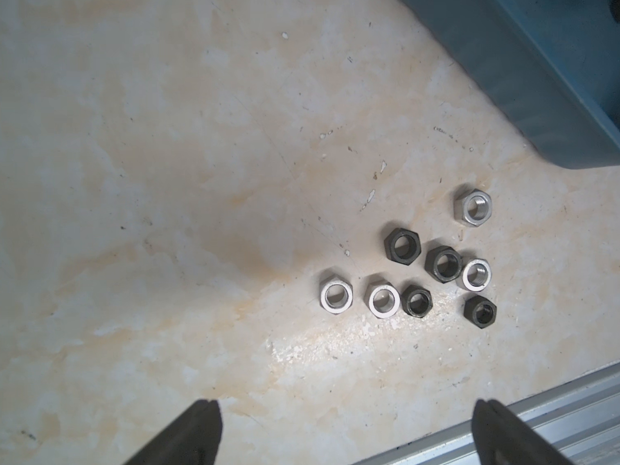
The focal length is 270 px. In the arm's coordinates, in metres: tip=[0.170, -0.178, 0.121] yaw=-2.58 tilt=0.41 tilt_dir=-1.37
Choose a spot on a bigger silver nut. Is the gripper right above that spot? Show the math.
Bigger silver nut: pixel (474, 204)
Going straight down, the gripper lands at: (315, 310)
Gap right in the picture ≈ 0.123 m
Gap up in the picture ≈ 0.074 m
Picture right, in the arm's axes = (cos(yaw), sin(yaw)) = (cos(-2.58), sin(-2.58)) = (-0.846, -0.533)
Picture up, in the arm's axes = (-sin(yaw), cos(yaw)) = (0.533, -0.846)
Move = gap right × picture right + gap up × picture up = 0.123 × (-0.846, -0.533) + 0.074 × (0.533, -0.846) = (-0.065, -0.128) m
New position = tip + move = (0.170, -0.178) + (-0.065, -0.128) = (0.105, -0.306) m
Distance to move = √((-0.065)² + (-0.128)²) = 0.144 m
Lined up (within 0.02 m)? 0.144 ≥ 0.02, so no
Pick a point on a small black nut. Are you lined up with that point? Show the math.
Small black nut: pixel (415, 299)
Going straight down, the gripper lands at: (315, 310)
Gap right in the picture ≈ 0.077 m
Gap up in the picture ≈ 0.005 m
Picture right, in the arm's axes = (cos(yaw), sin(yaw)) = (cos(-2.58), sin(-2.58)) = (-0.846, -0.533)
Picture up, in the arm's axes = (-sin(yaw), cos(yaw)) = (0.533, -0.846)
Move = gap right × picture right + gap up × picture up = 0.077 × (-0.846, -0.533) + 0.005 × (0.533, -0.846) = (-0.062, -0.045) m
New position = tip + move = (0.170, -0.178) + (-0.062, -0.045) = (0.108, -0.223) m
Distance to move = √((-0.062)² + (-0.045)²) = 0.077 m
Lined up (within 0.02 m)? 0.077 ≥ 0.02, so no
